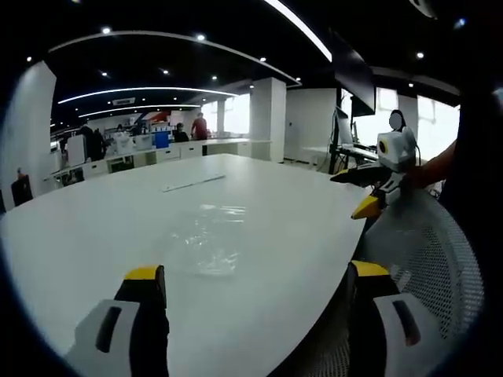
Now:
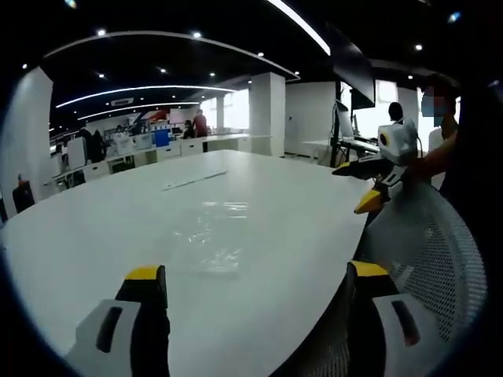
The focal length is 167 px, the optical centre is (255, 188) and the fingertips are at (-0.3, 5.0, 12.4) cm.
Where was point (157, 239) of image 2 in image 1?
[155, 240]
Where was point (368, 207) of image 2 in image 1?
[365, 213]
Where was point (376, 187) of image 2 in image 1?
[374, 193]
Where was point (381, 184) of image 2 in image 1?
[379, 190]
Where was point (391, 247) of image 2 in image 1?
[388, 253]
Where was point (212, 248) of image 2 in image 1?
[209, 250]
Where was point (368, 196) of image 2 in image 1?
[366, 202]
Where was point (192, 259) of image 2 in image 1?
[189, 260]
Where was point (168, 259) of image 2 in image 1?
[166, 260]
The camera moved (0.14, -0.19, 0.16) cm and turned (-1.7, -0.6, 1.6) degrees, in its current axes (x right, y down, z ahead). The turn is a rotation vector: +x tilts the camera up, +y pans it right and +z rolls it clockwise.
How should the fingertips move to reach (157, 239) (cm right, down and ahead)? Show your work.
Match in image 1: (155, 240)
Lens distortion: too large to triangulate
Depth ≈ 29.1 cm
Right of the camera ≈ -20.3 cm
Down from the camera ≈ 10.8 cm
Offset = (right, down, depth) − fingertips = (-20.3, 10.8, 29.1) − (-0.3, 5.0, 12.4) = (-20.0, 5.8, 16.7) cm
Between the fingers? no
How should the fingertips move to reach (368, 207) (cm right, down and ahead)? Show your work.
Match in image 1: (365, 213)
Lens distortion: too large to triangulate
Depth ≈ 21.4 cm
Right of the camera ≈ 17.5 cm
Down from the camera ≈ 3.1 cm
Offset = (right, down, depth) − fingertips = (17.5, 3.1, 21.4) − (-0.3, 5.0, 12.4) = (17.8, -1.9, 9.0) cm
Between the fingers? no
